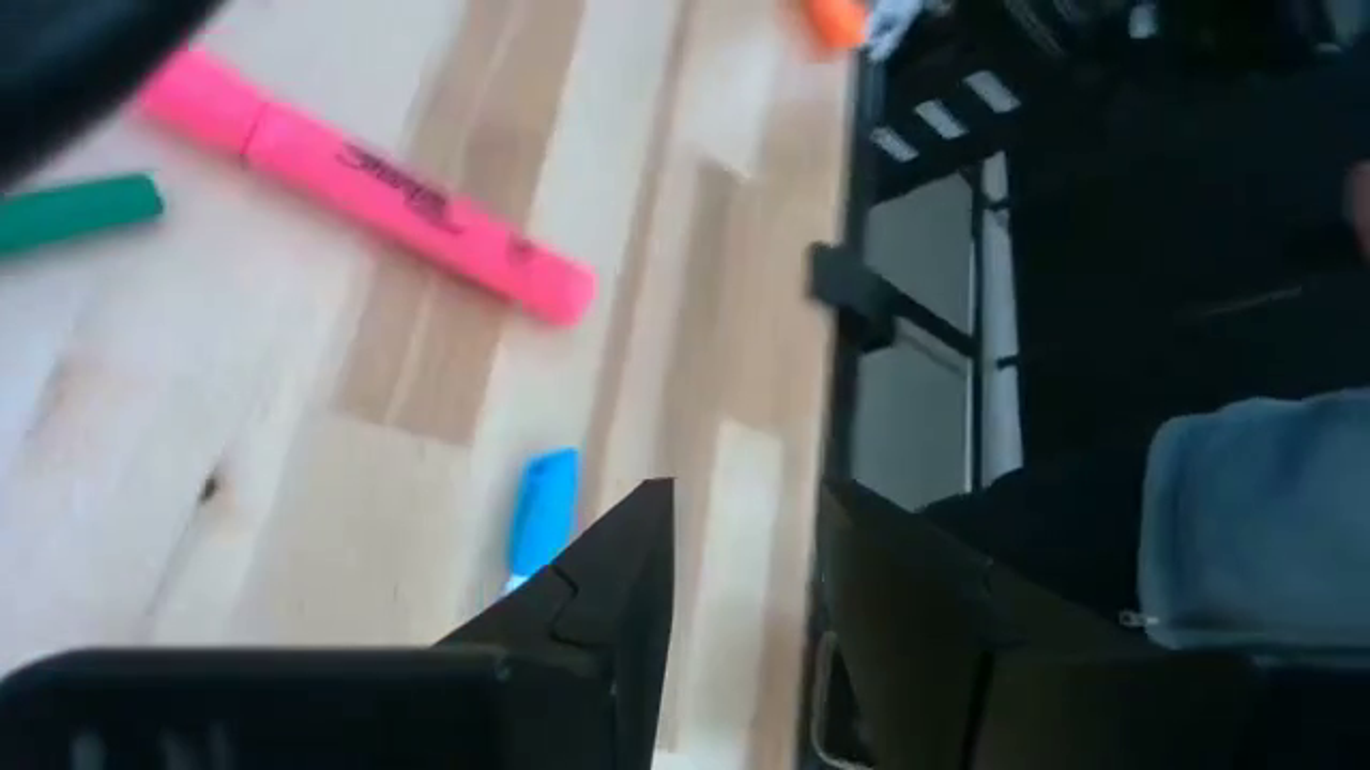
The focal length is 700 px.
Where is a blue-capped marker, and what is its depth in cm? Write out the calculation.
Position in the image: (544, 512)
Edge pixels: (515, 516), (572, 526)
Apparent size = √((572 − 515)² + (526 − 516)²) = 58 px
Real size ≈ 1.6 cm
Depth = focal length × real size / apparent size = 700 × 1.6 / 58 = 19.3 cm
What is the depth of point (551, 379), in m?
0.213
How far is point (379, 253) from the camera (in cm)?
18.7
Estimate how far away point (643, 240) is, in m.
0.245
